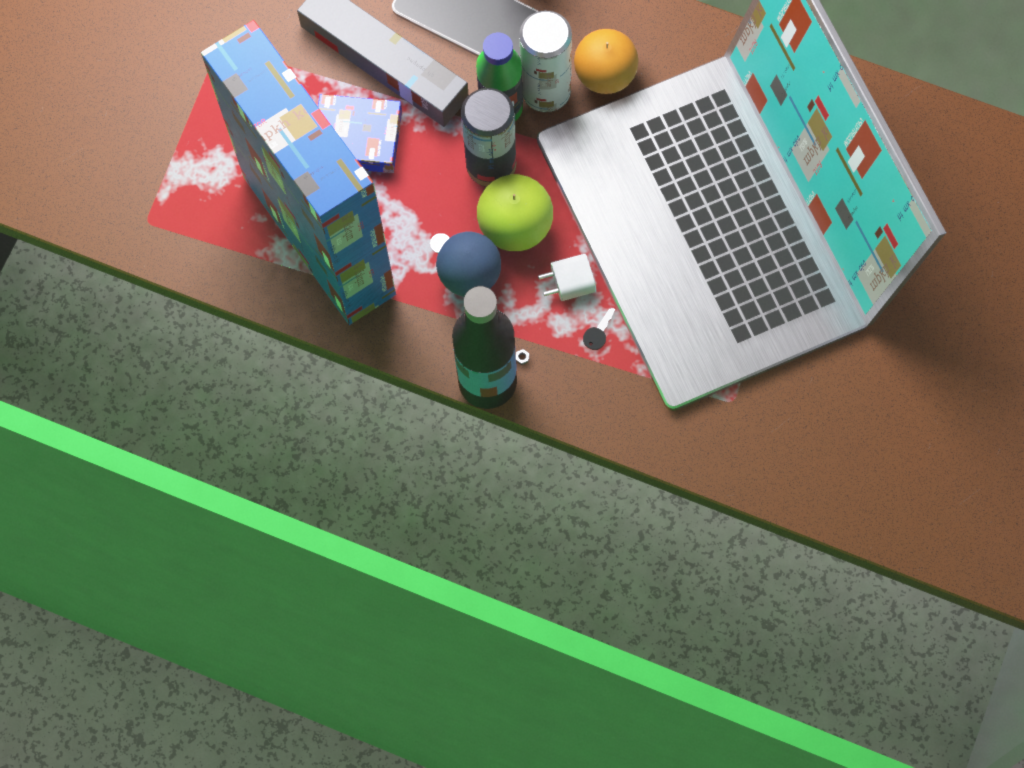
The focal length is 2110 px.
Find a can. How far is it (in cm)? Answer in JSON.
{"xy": [546, 60], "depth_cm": 213.1}
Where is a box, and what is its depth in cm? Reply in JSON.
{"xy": [385, 56], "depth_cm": 223.0}
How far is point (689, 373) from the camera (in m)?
2.142
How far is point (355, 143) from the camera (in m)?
2.214
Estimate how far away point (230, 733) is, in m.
2.909
